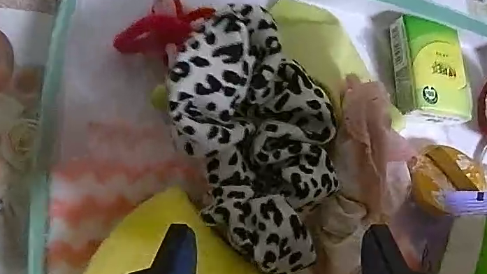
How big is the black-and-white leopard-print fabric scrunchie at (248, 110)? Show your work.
Physical size ≈ 8.9 cm
Opposite edges: (213, 16), (306, 267)
Size in pixels = √((306 − 213)² + (267 − 16)²) = 268 px
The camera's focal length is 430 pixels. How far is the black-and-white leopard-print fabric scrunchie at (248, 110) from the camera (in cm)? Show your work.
Distance from the camera = focal length × physical size ÷ size in pixels = 430 × 8.9 ÷ 268 = 14.3 cm
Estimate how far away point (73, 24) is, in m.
0.180
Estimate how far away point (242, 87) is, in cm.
13.5
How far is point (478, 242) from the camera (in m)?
0.145
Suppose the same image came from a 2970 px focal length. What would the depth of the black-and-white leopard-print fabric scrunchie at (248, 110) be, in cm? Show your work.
Distance from the camera = focal length × physical size ÷ size in pixels = 2970 × 8.9 ÷ 268 = 98.6 cm
